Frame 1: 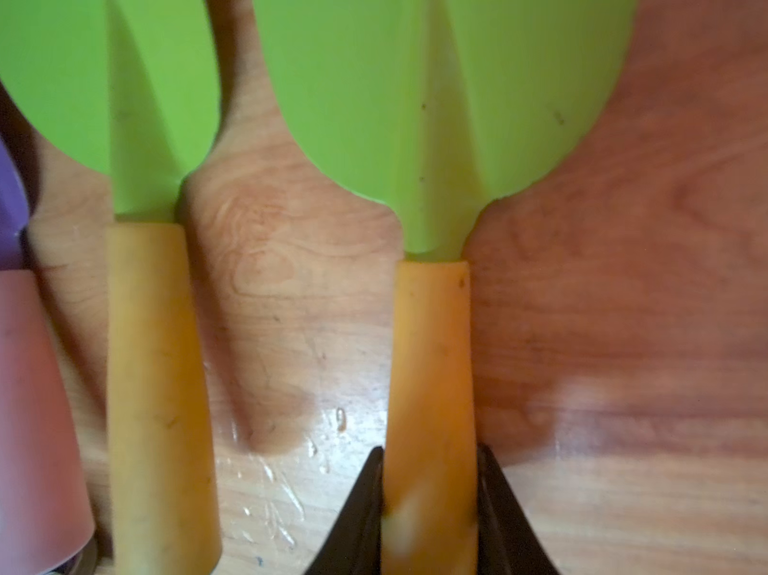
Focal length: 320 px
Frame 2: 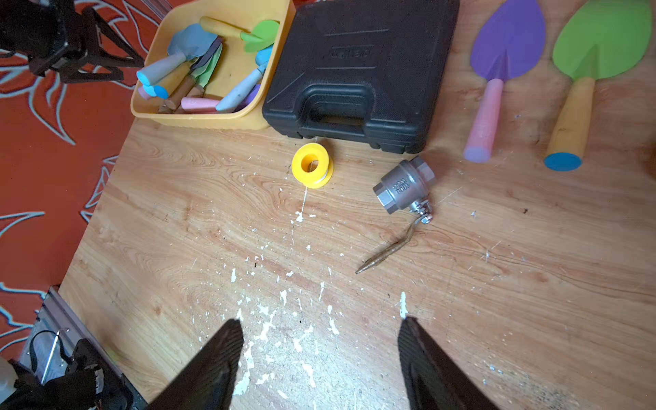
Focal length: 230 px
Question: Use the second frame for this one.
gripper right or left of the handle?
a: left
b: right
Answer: a

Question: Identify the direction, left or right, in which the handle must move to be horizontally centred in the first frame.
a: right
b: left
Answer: a

